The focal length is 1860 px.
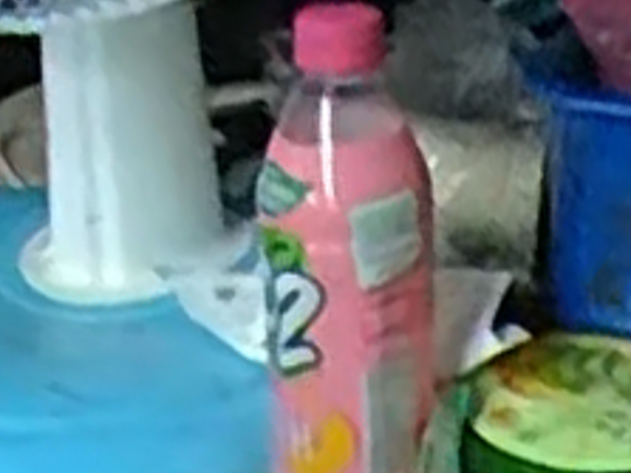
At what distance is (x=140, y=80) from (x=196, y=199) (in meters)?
0.077

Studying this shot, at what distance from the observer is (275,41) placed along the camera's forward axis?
35.05 inches

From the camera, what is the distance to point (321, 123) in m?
0.629

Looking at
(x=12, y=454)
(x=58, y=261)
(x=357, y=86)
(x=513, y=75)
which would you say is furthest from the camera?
(x=513, y=75)

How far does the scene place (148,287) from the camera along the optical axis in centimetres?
80.1

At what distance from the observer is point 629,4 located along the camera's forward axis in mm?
763

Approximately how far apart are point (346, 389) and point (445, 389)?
4.1 cm

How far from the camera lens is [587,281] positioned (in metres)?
0.749

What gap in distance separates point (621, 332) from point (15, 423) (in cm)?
23.9

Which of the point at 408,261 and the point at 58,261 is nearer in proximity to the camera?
the point at 408,261

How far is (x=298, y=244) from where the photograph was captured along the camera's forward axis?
24.64 inches

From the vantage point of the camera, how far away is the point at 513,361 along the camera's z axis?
0.696 metres

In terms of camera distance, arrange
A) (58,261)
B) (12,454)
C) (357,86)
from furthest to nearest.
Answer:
(58,261)
(12,454)
(357,86)

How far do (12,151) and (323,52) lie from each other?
403 mm

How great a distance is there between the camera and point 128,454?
70.8cm

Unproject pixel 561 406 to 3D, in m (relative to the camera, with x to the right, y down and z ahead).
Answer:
(0.090, 0.062, 0.680)

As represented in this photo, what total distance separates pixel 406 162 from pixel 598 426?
4.87 inches

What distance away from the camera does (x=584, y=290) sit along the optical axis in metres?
0.750

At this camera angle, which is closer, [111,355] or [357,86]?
[357,86]

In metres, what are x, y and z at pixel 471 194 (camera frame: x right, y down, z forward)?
(0.066, -0.018, 0.793)

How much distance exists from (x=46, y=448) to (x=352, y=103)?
18.7cm

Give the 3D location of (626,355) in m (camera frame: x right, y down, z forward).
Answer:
(0.118, 0.045, 0.706)
